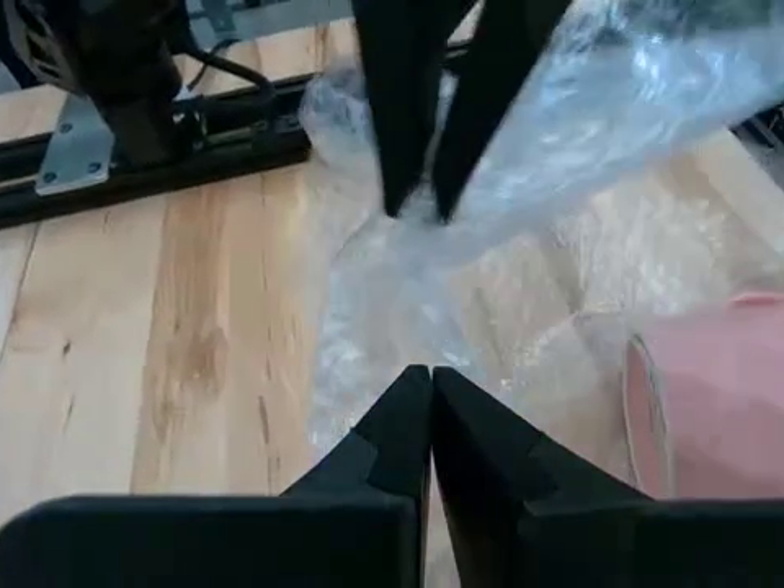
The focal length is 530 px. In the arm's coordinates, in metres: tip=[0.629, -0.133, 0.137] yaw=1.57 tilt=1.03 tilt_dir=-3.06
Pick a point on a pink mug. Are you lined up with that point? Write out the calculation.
Pink mug: at (775, 400)
Spot straight below the gripper: (458, 553)
Offset right in the picture ~ 0.128 m
Offset up in the picture ~ 0.043 m
Picture right, in the arm's axes = (cos(yaw), sin(yaw)) = (cos(1.57), sin(1.57)) = (0.001, 1.000)
Picture up, in the arm's axes = (-sin(yaw), cos(yaw)) = (-1.000, 0.001)
Move = offset right * picture right + offset up * picture up = 0.128 * (0.001, 1.000) + 0.043 * (-1.000, 0.001) = (-0.043, 0.128) m
Goal = tip + move = (0.629, -0.133) + (-0.043, 0.128) = (0.586, -0.005) m
Distance to move = sqrt((-0.043)**2 + 0.128**2) = 0.135 m
Lined up (within 0.02 m)? 0.135 >= 0.02, so no
